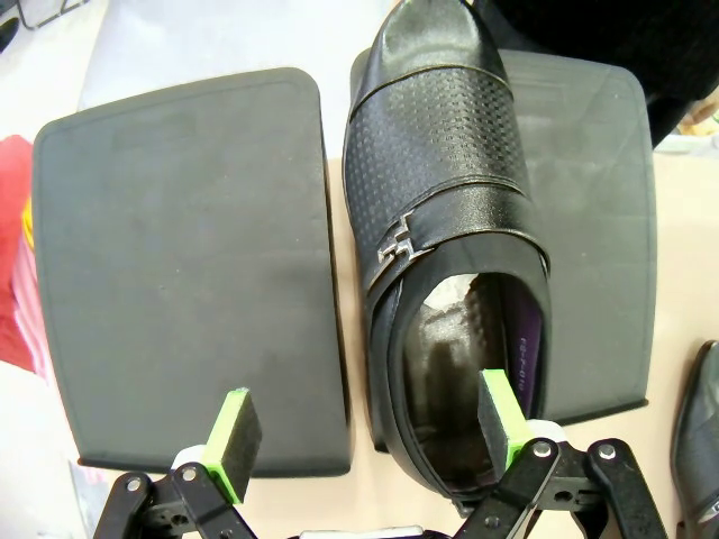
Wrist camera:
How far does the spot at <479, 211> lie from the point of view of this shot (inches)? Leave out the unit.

6

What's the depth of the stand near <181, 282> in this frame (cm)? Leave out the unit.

23

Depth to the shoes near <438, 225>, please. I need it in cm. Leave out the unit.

15

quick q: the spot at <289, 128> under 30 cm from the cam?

yes

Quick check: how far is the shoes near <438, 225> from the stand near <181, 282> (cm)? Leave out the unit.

16

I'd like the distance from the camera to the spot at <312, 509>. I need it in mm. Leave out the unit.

295

